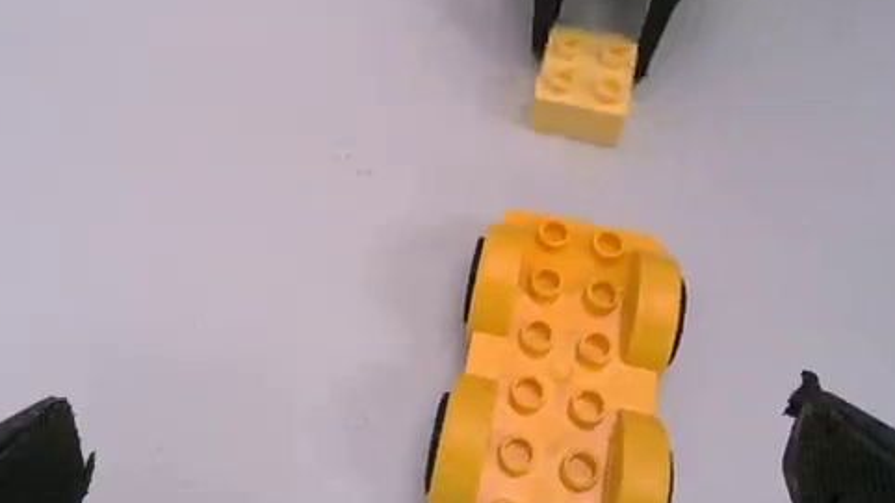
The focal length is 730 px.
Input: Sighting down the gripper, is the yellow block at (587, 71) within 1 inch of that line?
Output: No
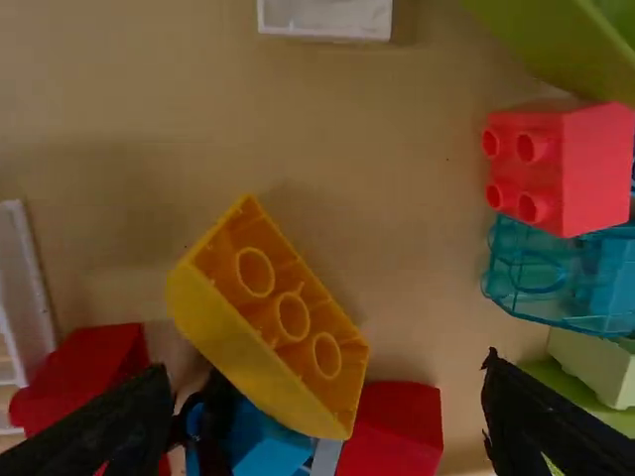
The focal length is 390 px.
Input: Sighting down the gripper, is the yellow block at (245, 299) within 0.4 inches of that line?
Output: No
